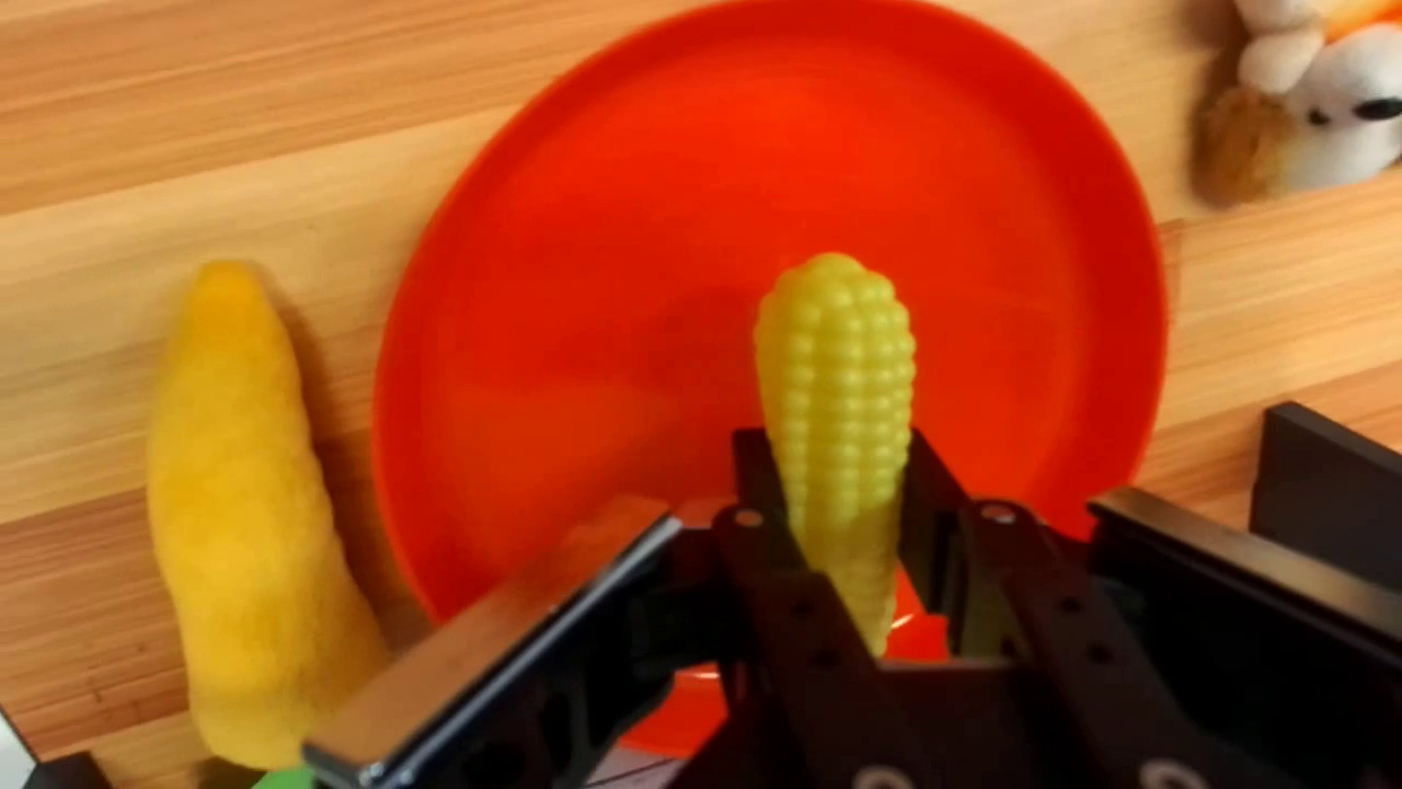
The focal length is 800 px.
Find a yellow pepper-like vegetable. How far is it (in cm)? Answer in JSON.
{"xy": [279, 631], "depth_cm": 17.1}
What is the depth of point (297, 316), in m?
0.185
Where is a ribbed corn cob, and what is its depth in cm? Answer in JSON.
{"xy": [835, 343], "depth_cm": 14.1}
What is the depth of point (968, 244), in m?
0.209
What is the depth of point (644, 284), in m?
0.196
